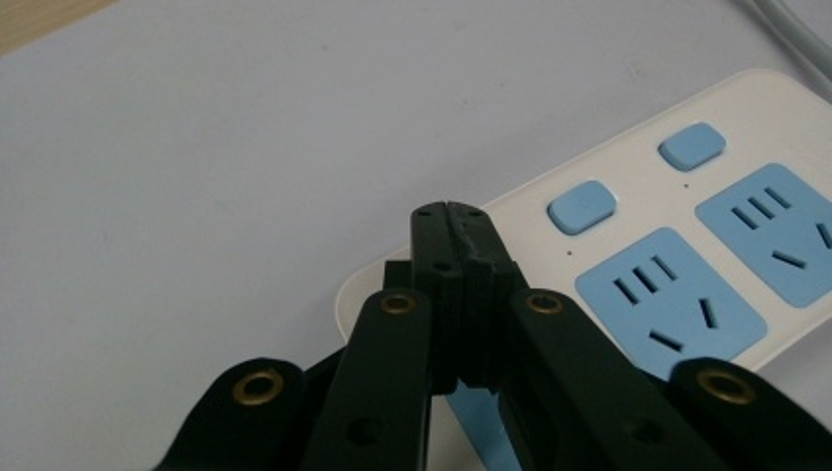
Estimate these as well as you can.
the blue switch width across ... 1.2 centimetres
